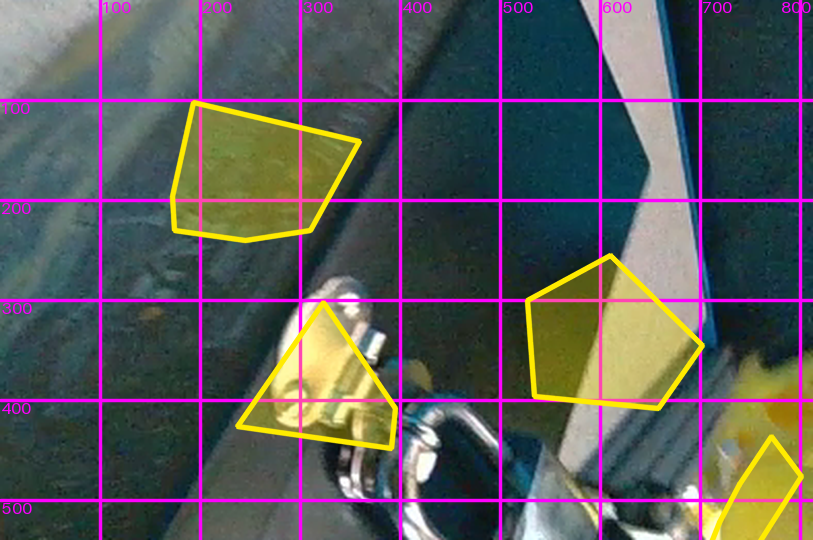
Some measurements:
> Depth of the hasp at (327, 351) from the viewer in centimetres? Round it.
approximately 12 centimetres
